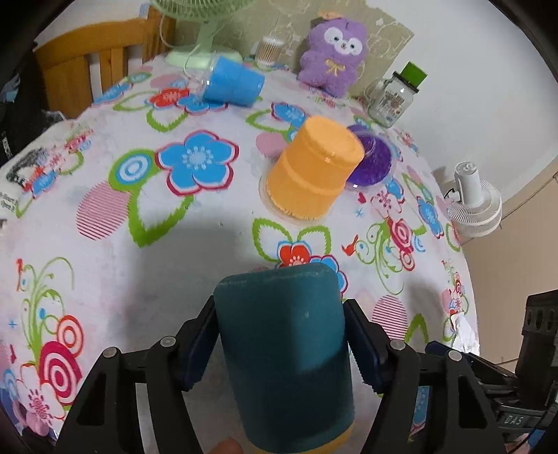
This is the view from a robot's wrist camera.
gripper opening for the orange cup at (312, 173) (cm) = 5.9
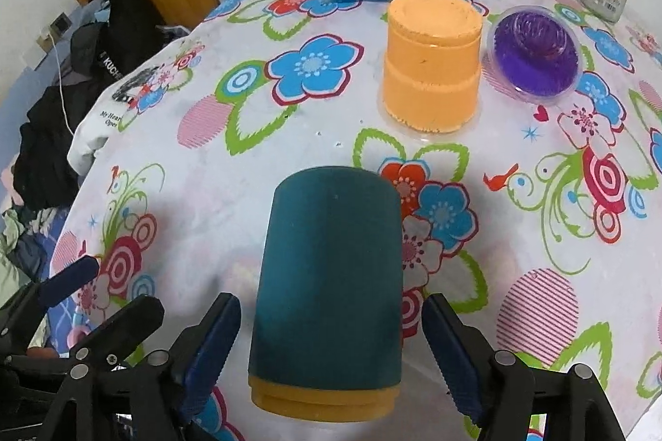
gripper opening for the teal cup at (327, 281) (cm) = 6.0
